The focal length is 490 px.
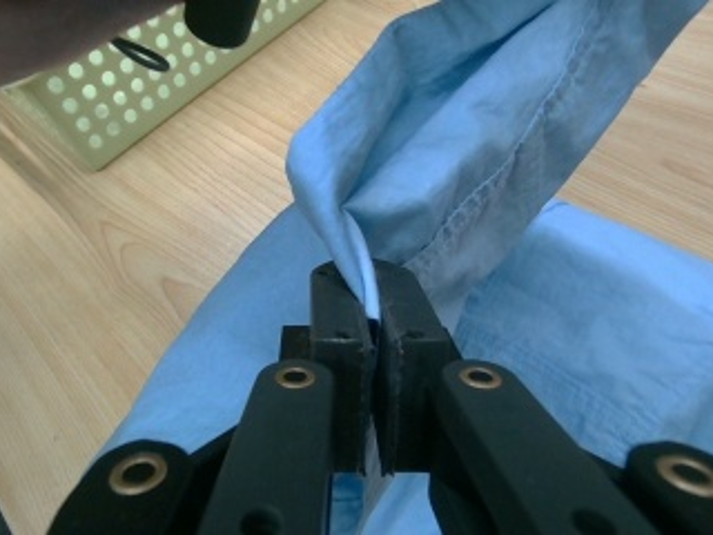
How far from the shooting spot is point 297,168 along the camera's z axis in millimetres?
105

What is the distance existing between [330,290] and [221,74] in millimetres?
324

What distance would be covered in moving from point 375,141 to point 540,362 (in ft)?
0.468

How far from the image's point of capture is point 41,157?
1.138ft

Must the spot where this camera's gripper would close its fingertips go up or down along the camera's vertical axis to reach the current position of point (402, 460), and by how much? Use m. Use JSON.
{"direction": "down", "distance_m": 0.023}

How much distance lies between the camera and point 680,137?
0.286 meters

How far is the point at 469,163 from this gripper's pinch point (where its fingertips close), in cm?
4.4

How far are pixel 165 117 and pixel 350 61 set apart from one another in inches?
5.65

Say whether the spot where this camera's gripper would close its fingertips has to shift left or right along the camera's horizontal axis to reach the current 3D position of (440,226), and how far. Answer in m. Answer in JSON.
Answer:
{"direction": "right", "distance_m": 0.022}

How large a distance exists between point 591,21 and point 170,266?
23.7 cm

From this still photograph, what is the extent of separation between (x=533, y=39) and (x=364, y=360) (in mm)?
90

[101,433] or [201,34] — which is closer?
[201,34]

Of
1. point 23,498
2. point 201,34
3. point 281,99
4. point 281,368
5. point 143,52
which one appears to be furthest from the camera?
point 281,99

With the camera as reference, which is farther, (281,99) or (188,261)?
(281,99)

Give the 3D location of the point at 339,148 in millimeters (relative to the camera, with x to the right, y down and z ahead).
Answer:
(-4, -26, 106)

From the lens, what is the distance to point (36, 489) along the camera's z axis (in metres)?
0.215

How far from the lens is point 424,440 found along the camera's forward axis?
8.1 centimetres

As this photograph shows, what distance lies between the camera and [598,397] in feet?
0.678

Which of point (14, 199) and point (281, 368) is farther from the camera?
point (14, 199)

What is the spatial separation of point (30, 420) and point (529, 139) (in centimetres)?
26.3

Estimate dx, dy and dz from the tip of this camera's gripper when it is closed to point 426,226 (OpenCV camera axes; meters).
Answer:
(0.018, -0.019, 0.009)

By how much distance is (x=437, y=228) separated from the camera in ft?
0.419

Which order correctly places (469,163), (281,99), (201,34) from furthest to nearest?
(281,99), (201,34), (469,163)

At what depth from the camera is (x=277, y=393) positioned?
0.068 metres

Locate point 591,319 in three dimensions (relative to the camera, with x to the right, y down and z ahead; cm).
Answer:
(10.3, 2.3, 22.2)

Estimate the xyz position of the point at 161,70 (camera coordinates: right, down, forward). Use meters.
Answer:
(-0.134, -0.135, 0.319)

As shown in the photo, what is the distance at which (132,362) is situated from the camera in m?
0.246
